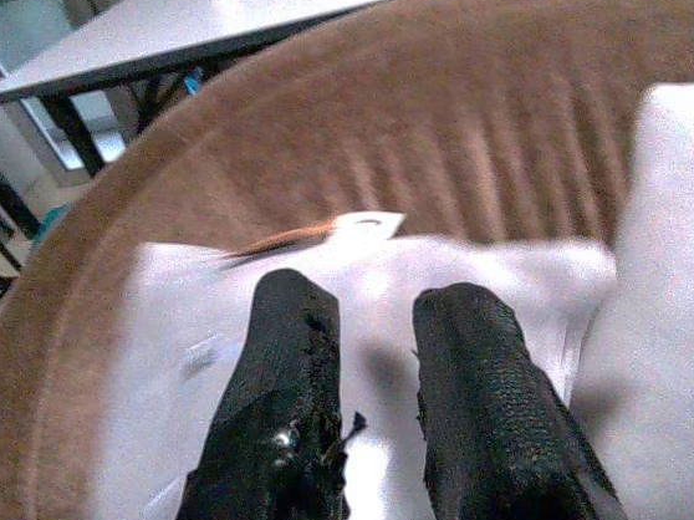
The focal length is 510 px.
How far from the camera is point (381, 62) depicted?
0.431 metres

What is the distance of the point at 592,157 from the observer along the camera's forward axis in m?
0.414

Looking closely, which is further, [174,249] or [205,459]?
[174,249]

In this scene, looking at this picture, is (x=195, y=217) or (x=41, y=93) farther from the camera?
(x=41, y=93)

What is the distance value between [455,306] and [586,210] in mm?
383

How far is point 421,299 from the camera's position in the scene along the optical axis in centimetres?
9.1

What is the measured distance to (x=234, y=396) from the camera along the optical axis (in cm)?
6.6

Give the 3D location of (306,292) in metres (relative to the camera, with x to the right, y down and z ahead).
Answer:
(-0.007, 0.006, 0.086)

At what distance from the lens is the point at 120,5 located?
86.4cm

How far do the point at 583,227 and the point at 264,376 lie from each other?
1.332ft

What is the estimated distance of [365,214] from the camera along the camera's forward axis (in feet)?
1.399

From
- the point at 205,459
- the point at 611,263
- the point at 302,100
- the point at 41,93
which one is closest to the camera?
the point at 205,459

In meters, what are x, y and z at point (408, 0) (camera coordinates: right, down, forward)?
(0.056, -0.237, 0.456)

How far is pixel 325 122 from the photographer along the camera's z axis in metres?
0.426

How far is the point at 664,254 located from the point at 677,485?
97 millimetres

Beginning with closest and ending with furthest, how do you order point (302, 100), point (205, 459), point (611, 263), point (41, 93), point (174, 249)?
1. point (205, 459)
2. point (611, 263)
3. point (174, 249)
4. point (302, 100)
5. point (41, 93)

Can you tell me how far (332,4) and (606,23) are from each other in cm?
27.6

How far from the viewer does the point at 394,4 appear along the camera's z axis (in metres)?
0.459

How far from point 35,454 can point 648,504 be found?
33.9 cm

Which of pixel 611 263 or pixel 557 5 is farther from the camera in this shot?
pixel 557 5

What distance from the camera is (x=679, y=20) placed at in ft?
1.296

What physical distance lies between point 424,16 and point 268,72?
0.146 meters

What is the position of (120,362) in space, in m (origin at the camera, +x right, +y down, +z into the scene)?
(-0.161, 0.073, 0.356)
